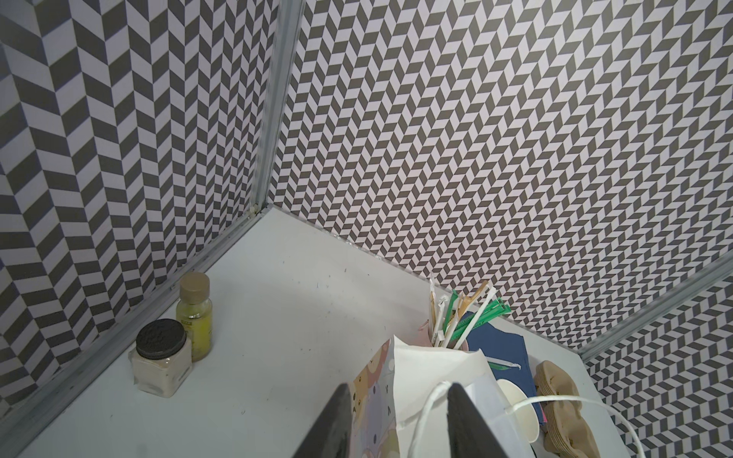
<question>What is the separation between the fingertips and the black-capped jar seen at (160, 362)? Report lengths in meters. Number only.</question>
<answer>0.337</answer>
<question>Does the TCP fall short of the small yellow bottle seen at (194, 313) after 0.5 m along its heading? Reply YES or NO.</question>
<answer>NO.</answer>
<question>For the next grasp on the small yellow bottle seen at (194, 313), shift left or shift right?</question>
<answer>left</answer>
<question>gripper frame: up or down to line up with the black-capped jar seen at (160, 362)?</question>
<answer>down</answer>
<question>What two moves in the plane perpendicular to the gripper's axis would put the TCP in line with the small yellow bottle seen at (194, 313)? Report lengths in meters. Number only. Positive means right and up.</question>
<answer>[-0.246, -0.129]</answer>
